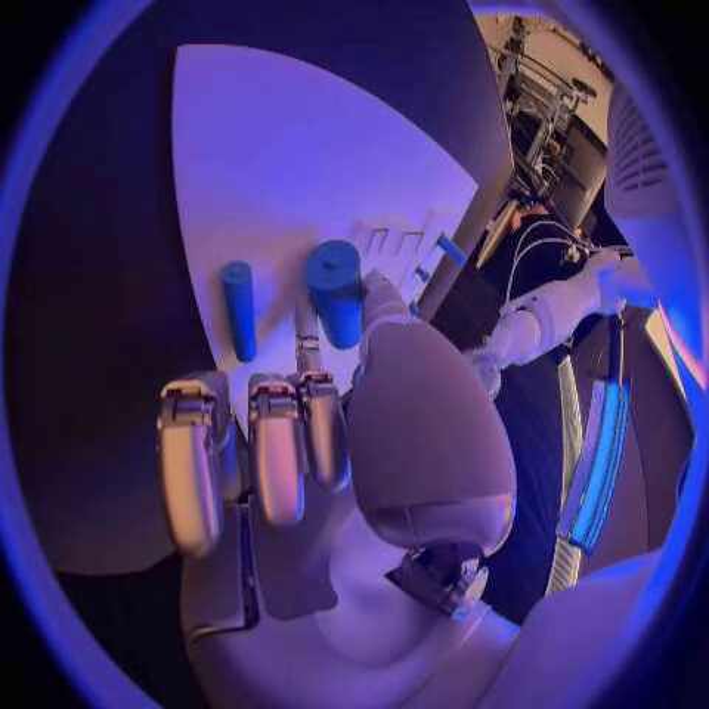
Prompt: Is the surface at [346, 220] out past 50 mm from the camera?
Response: yep

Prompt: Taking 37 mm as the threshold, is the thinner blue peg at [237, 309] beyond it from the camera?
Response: yep

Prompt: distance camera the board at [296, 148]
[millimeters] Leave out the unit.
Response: 71

